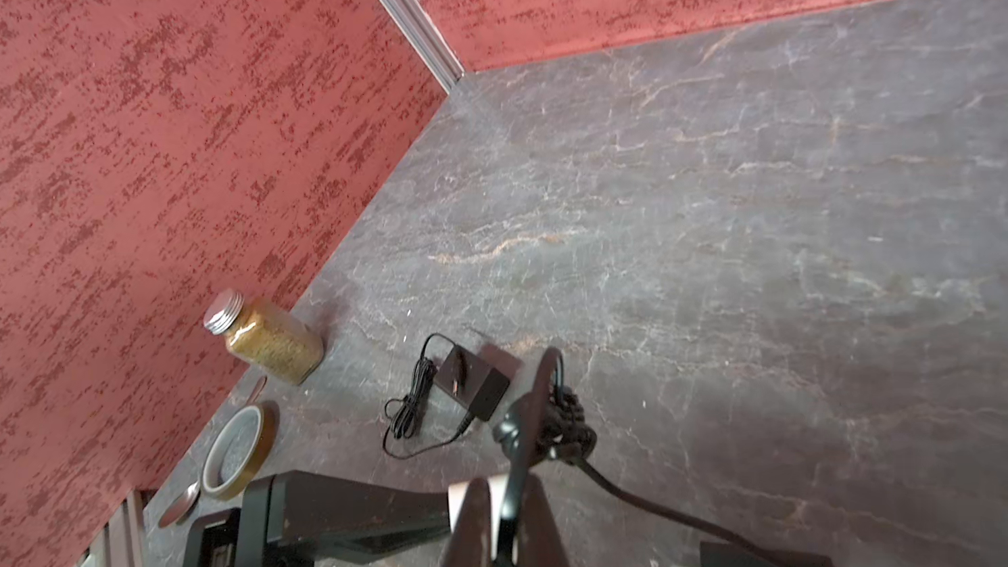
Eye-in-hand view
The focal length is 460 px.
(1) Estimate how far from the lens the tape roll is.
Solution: About 0.453 m
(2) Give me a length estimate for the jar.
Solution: About 0.121 m
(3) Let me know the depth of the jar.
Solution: About 0.469 m
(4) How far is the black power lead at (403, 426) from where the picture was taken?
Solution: About 0.368 m
